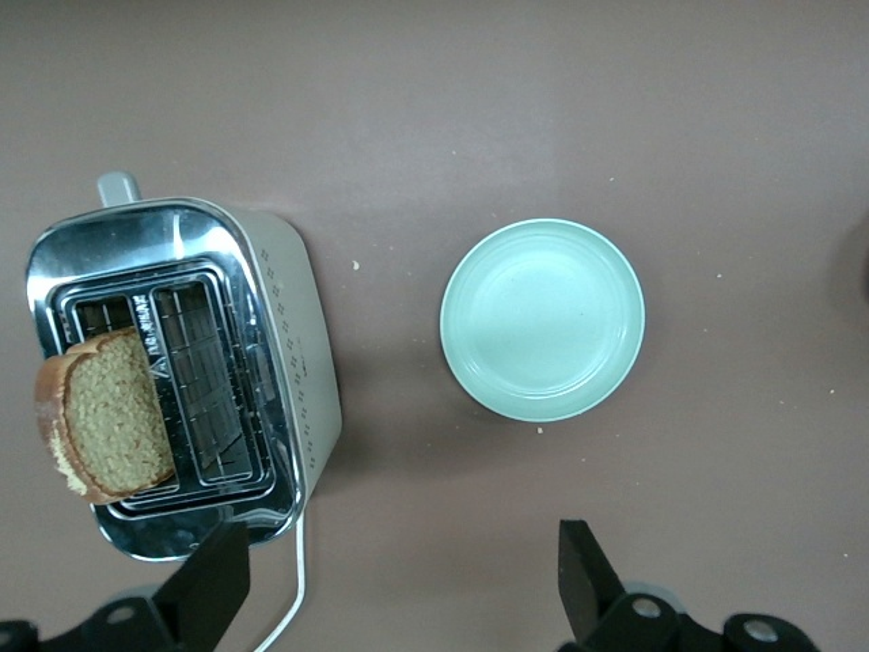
**Question:** In a list sorted by increasing x-coordinate, would an object exactly at the image centre come after or before the toaster?
**Answer:** After.

**Question:** If the left and right halves of the photo were swapped, would the toaster end up in the right half?
**Answer:** Yes.

